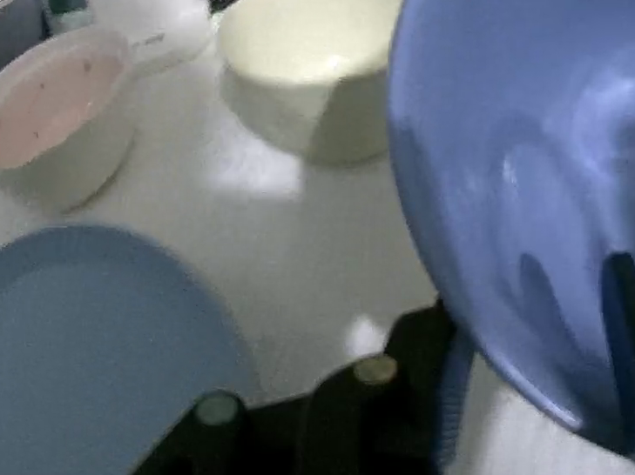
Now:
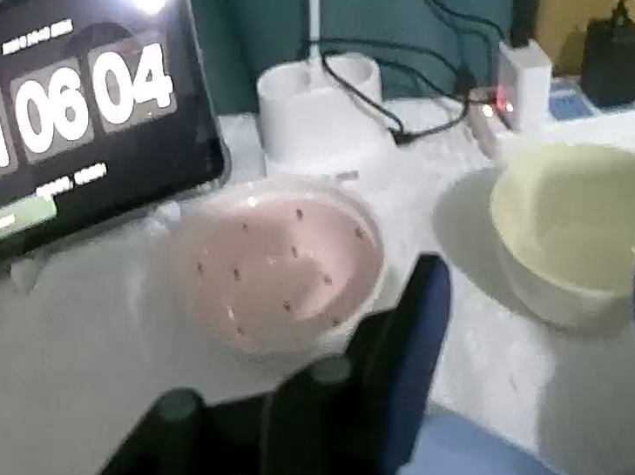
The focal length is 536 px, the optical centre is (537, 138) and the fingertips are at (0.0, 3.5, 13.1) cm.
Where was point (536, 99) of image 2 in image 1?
out of view
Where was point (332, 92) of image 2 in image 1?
out of view
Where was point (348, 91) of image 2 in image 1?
out of view
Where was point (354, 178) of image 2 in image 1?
[159, 41]
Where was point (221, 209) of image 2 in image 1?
[21, 69]
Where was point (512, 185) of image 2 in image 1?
[255, 5]
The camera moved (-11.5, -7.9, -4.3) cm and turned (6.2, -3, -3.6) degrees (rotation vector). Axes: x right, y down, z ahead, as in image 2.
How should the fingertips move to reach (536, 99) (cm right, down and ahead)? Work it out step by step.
In image 1: out of view, so can't triangulate
Depth: about 38.9 cm
Right of the camera = (x - centre x) * depth / focal length = (536 - 537) * 38.9 / 536 = -0.1 cm
Down from the camera = (y - centre y) * depth / focal length = (99 - 138) * 38.9 / 536 = -2.8 cm
From the fingertips = (right, down, depth) - fingertips = (-0.1, -2.8, 38.9) - (0.0, 3.5, 13.1) = (-0.1, -6.3, 25.8) cm
Between the fingers? no
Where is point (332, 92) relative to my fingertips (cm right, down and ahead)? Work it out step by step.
In image 1: out of view, so can't triangulate
Depth: about 34.8 cm
Right of the camera: about -14.1 cm
Down from the camera: about -3.1 cm
From the fingertips = (right, down, depth) - fingertips = (-14.1, -3.1, 34.8) - (0.0, 3.5, 13.1) = (-14.1, -6.6, 21.7) cm
Between the fingers? no
